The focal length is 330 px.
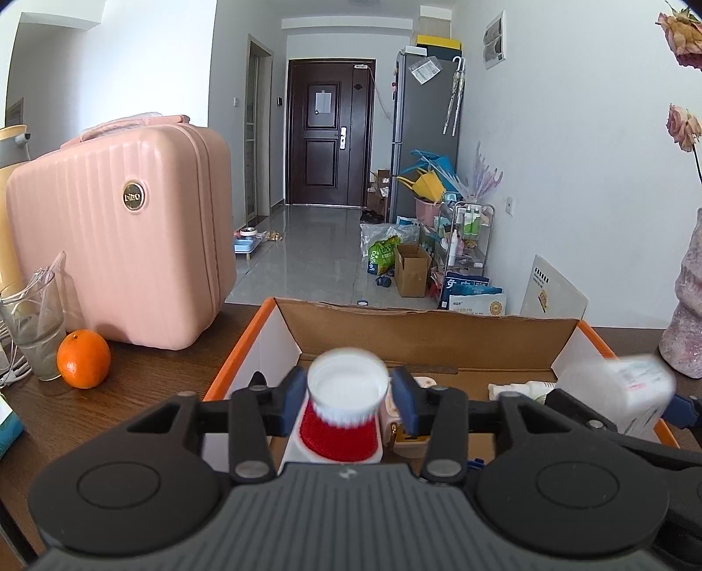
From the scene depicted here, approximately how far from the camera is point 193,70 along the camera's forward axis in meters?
1.874

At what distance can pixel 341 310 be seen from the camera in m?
0.303

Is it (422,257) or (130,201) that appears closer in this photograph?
(130,201)

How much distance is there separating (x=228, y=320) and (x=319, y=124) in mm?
4256

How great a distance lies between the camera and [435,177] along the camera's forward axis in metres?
2.270

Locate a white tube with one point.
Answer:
(527, 389)

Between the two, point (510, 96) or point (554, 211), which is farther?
point (510, 96)

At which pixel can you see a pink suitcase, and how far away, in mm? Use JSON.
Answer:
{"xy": [127, 232], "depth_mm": 247}

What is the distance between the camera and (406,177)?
8.386ft

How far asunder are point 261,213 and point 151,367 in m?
3.641

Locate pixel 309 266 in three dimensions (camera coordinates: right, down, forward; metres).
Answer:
(-0.311, -0.205, 2.569)

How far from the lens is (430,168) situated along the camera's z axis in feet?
7.494

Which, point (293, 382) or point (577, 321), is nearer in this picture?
point (293, 382)

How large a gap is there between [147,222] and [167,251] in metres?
0.033

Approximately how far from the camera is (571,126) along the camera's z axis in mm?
901

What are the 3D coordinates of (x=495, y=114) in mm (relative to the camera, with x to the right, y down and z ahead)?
(886, -1079, 1633)

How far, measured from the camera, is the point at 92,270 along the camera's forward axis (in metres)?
0.264

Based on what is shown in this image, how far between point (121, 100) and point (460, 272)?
3009 mm

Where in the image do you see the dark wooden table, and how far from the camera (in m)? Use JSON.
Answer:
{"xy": [144, 386], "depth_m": 0.270}

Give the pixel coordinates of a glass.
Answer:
[35, 324]

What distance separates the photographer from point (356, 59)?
3.525m
